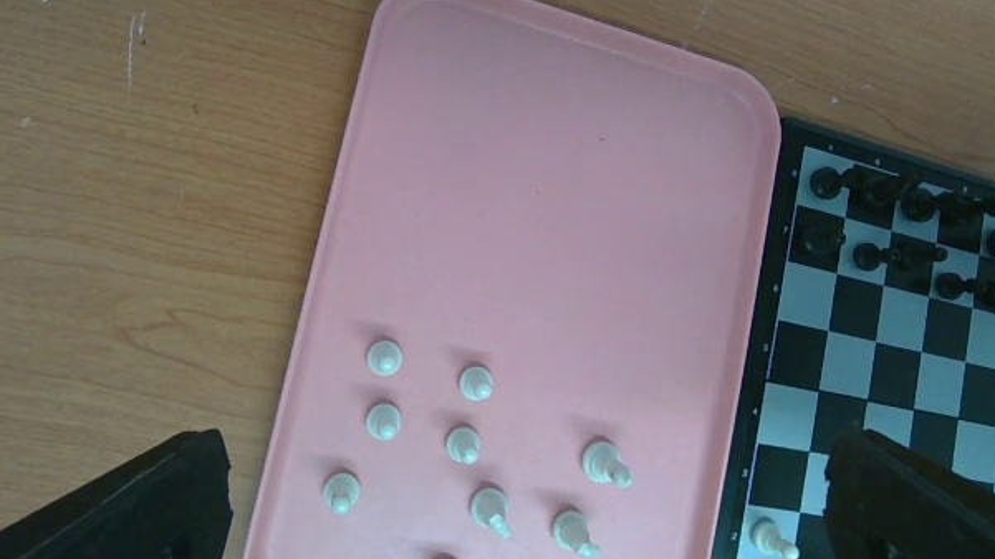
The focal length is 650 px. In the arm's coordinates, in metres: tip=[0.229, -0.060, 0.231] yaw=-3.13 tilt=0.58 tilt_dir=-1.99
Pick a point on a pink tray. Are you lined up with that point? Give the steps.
Pink tray: at (550, 200)
Where the gripper would land: (407, 348)
Gap right in the image ≈ 0.070 m
Gap up in the image ≈ 0.072 m
Image right, in the arm's axes = (cos(yaw), sin(yaw)) = (cos(-3.13), sin(-3.13)) = (-1.000, -0.012)
Image up, in the arm's axes = (-sin(yaw), cos(yaw)) = (0.012, -1.000)
Move = gap right · image right + gap up · image up = 0.070 · (-1.000, -0.012) + 0.072 · (0.012, -1.000) = (-0.069, -0.073) m
Target = tip + move = (0.229, -0.060) + (-0.069, -0.073) = (0.160, -0.133) m
Length of the move = √((-0.069)² + (-0.073)²) = 0.100 m
Lined up (within 0.02 m)? 0.100 ≥ 0.02, so no
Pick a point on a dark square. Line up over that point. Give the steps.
Dark square: at (858, 300)
Where the gripper would land: (407, 348)
Gap right in the image ≈ 0.242 m
Gap up in the image ≈ 0.021 m
Image right, in the arm's axes = (cos(yaw), sin(yaw)) = (cos(-3.13), sin(-3.13)) = (-1.000, -0.012)
Image up, in the arm's axes = (-sin(yaw), cos(yaw)) = (0.012, -1.000)
Move = gap right · image right + gap up · image up = 0.242 · (-1.000, -0.012) + 0.021 · (0.012, -1.000) = (-0.242, -0.024) m
Target = tip + move = (0.229, -0.060) + (-0.242, -0.024) = (-0.013, -0.084) m
Length of the move = √((-0.242)² + (-0.024)²) = 0.243 m
Lined up before the move (within 0.02 m)? 0.243 ≥ 0.02, so no
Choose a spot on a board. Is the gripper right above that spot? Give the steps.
Board: at (855, 346)
Where the gripper would land: (407, 348)
Gap right in the image ≈ 0.239 m
Gap up in the image ≈ -0.004 m
Image right, in the arm's axes = (cos(yaw), sin(yaw)) = (cos(-3.13), sin(-3.13)) = (-1.000, -0.012)
Image up, in the arm's axes = (-sin(yaw), cos(yaw)) = (0.012, -1.000)
Move = gap right · image right + gap up · image up = 0.239 · (-1.000, -0.012) + (-0.004) · (0.012, -1.000) = (-0.239, 0.001) m
Target = tip + move = (0.229, -0.060) + (-0.239, 0.001) = (-0.010, -0.059) m
Length of the move = √((-0.239)² + 0.001²) = 0.239 m
Lined up (within 0.02 m)? 0.239 ≥ 0.02, so no
